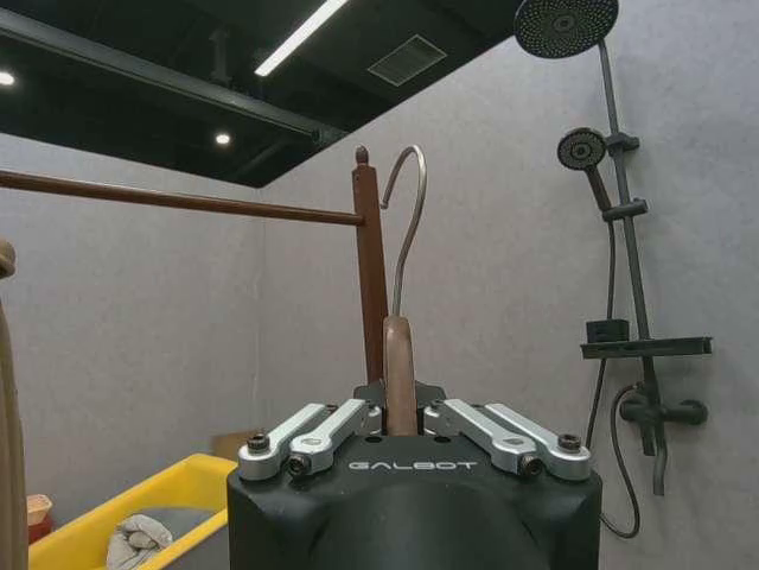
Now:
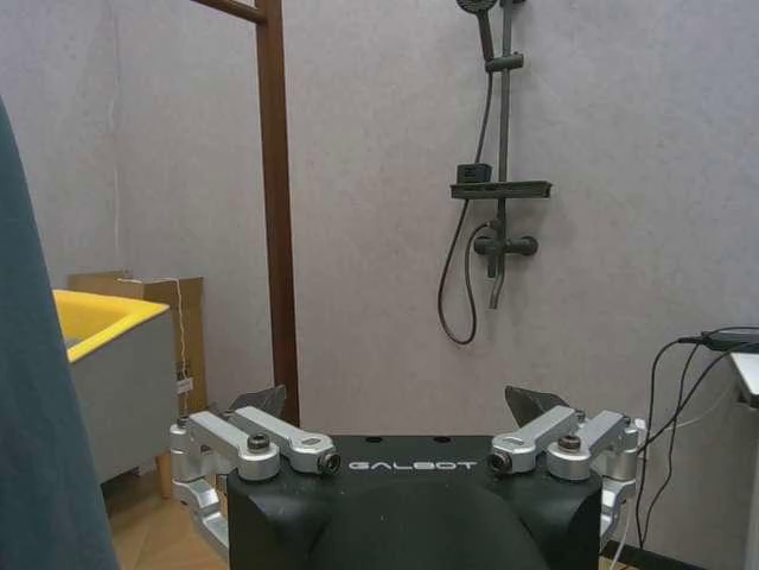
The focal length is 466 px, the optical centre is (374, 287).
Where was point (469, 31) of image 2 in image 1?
[579, 185]
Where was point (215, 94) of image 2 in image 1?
[340, 264]
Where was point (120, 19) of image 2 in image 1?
hidden
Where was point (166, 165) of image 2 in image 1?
[298, 329]
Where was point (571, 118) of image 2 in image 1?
[720, 259]
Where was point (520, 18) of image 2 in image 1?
[634, 164]
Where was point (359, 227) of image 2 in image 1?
[484, 389]
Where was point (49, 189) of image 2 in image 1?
[202, 357]
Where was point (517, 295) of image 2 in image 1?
[690, 475]
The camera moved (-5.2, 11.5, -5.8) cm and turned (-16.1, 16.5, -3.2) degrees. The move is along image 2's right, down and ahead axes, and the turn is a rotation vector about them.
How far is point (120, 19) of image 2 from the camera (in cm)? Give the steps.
In image 1: hidden, so can't triangulate
Depth by eye ~ 227.6 cm
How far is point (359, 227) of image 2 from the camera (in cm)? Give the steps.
In image 1: (484, 389)
Lens distortion: small
With the camera's turn undone = (484, 389) rotated by (16.1, -16.5, 3.2) degrees = (344, 257)
Parallax in y = 257 - 227 = 30 px
Pixels from centre = 257 - 287 = -30 px
Depth = (focal length * move down - pixels from centre * move ahead) / parallax = (466 * 11.5 - (-30) * (-5.8)) / 30 = (5359 - 174) / 30 = 5185 / 30 = 172.8 cm
